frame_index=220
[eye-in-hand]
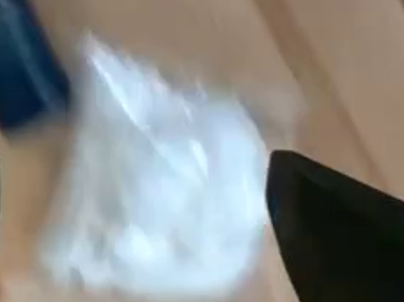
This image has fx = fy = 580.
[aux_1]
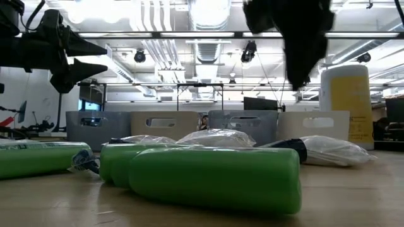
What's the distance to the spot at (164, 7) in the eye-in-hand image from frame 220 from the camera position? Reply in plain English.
Relative to the camera, the spot at (164, 7) in the eye-in-hand image from frame 220 sits at a depth of 19.5 cm.
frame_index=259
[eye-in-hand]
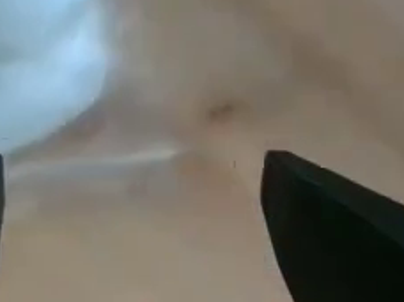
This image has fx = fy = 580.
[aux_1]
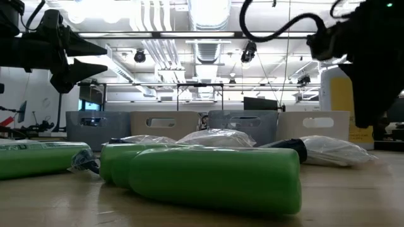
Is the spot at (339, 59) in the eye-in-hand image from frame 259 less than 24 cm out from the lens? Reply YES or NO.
YES.
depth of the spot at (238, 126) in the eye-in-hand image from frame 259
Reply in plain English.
The spot at (238, 126) in the eye-in-hand image from frame 259 sits 16.2 cm from the camera.
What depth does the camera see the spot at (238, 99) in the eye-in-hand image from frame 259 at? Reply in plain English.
Relative to the camera, the spot at (238, 99) in the eye-in-hand image from frame 259 sits at a depth of 16.1 cm.
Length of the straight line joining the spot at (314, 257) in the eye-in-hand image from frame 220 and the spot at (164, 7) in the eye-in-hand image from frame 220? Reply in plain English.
Between the spot at (314, 257) in the eye-in-hand image from frame 220 and the spot at (164, 7) in the eye-in-hand image from frame 220, the distance is 12.2 cm.
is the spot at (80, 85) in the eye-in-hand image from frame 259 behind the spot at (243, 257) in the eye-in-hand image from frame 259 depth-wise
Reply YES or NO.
NO.
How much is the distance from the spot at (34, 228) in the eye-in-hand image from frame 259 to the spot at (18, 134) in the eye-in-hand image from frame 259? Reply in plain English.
Straight-line distance, the spot at (34, 228) in the eye-in-hand image from frame 259 to the spot at (18, 134) in the eye-in-hand image from frame 259: 2.6 cm.
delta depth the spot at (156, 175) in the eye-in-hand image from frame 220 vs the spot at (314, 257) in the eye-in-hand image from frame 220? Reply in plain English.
How much farther the spot at (156, 175) in the eye-in-hand image from frame 220 is than the spot at (314, 257) in the eye-in-hand image from frame 220 from the camera: 11.3 cm.
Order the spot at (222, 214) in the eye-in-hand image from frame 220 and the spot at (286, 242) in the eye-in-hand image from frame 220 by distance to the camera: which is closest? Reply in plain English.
Comparing how far the spot at (222, 214) in the eye-in-hand image from frame 220 and the spot at (286, 242) in the eye-in-hand image from frame 220 are from the camera, the nearer is the spot at (286, 242) in the eye-in-hand image from frame 220.
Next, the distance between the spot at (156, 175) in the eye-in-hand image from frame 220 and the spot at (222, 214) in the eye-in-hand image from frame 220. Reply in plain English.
Measured in 3D, the distance from the spot at (156, 175) in the eye-in-hand image from frame 220 to the spot at (222, 214) in the eye-in-hand image from frame 220 is 2.8 cm.
